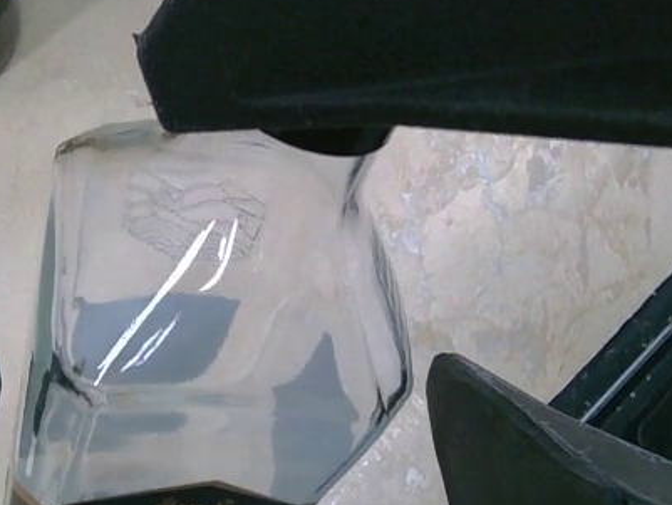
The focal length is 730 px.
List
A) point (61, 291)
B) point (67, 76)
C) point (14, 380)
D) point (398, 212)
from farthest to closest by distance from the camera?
point (398, 212)
point (67, 76)
point (14, 380)
point (61, 291)

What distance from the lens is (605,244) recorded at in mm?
433

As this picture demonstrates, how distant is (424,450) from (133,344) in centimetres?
29.0

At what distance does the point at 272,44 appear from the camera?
8.1 centimetres

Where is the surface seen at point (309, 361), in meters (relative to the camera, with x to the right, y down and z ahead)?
(-0.005, 0.018, 0.121)

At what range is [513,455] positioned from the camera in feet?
0.347

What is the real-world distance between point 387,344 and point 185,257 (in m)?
0.039

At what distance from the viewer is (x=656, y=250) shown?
0.444 metres

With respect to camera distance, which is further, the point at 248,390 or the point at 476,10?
the point at 248,390

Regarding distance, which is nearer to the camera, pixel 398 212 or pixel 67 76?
pixel 67 76

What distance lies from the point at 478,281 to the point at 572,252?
0.203 feet

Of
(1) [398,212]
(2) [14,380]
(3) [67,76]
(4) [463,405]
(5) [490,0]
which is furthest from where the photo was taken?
(1) [398,212]

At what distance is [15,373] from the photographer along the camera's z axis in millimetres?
315

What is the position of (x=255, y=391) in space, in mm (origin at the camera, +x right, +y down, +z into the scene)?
(-13, 23, 118)

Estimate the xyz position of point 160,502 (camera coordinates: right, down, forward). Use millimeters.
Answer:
(-33, 46, 130)

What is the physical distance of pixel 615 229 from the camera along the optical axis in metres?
0.437

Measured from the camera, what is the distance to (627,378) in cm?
42.1

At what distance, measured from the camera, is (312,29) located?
0.078m

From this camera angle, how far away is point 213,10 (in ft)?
0.263

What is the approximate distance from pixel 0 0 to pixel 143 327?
237mm

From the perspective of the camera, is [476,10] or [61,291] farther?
[61,291]

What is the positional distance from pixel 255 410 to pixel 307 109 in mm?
58
